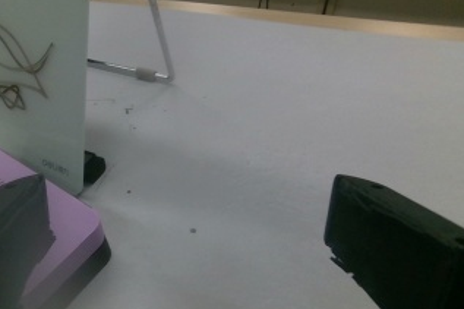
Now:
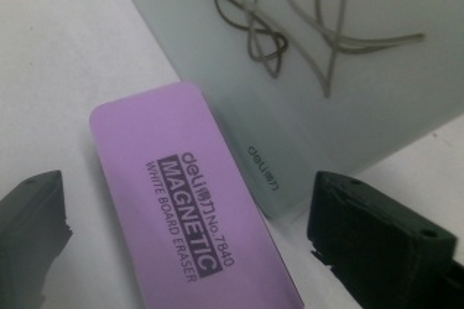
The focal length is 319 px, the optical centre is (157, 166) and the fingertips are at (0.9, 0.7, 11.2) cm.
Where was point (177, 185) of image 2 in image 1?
out of view
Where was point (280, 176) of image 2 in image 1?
[63, 162]
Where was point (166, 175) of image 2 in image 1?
out of view
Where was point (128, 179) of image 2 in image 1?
out of view
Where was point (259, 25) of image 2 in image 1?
[3, 88]
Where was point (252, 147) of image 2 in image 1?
[43, 160]
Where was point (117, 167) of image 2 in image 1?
out of view
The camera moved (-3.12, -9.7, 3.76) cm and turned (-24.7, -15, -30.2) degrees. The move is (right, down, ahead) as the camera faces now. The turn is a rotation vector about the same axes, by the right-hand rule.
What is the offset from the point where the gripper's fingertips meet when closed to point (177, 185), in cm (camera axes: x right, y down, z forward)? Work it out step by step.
In image 1: out of view, so can't triangulate
Depth ≈ 12.0 cm
Right of the camera = (x − centre x) × depth ÷ focal length = (177 − 157) × 12.0 ÷ 319 = 0.8 cm
Down from the camera = (y − centre y) × depth ÷ focal length = (185 − 166) × 12.0 ÷ 319 = 0.7 cm
From the fingertips = (right, down, depth) − fingertips = (0.8, 0.7, 12.0) − (0.9, 0.7, 11.2) = (-0.1, 0.0, 0.8) cm
Would the fingertips close on that exact spot? maybe
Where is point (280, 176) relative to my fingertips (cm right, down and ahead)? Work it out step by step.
In image 1: (63, 162)
Lens distortion: small
Corrected for the turn = (63, 162) rotated by (24.7, 15, 30.2) degrees = (195, -7)
Disparity in y = -7 − 176 = -183 px
Pixels from centre = -7 − 166 = -173 px
Depth = (focal length × move down − pixels from centre × move ahead) ÷ disparity = (319 × (-9.7) − (-173) × 3.76) ÷ (-183) = (-3094.3 − (-650.48)) ÷ (-183) = -2443.82 ÷ (-183) = 13.4 cm
Right of the camera = (x − centre x) × depth ÷ focal length = (280 − 157) × 13.4 ÷ 319 = 5.2 cm
Down from the camera = (y − centre y) × depth ÷ focal length = (176 − 166) × 13.4 ÷ 319 = 0.4 cm
From the fingertips = (right, down, depth) − fingertips = (5.2, 0.4, 13.4) − (0.9, 0.7, 11.2) = (4.3, -0.3, 2.2) cm
Would the fingertips close on that exact spot? no
